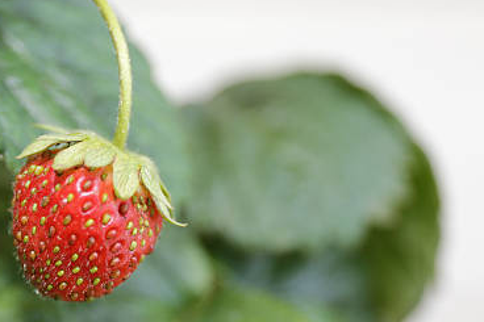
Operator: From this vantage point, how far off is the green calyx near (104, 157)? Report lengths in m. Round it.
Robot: Approx. 0.20 m.
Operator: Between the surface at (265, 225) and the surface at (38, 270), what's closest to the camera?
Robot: The surface at (38, 270).
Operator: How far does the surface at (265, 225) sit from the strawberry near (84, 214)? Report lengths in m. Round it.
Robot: Approx. 0.10 m.
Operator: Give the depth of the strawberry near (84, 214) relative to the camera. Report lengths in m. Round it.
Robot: Approx. 0.20 m.
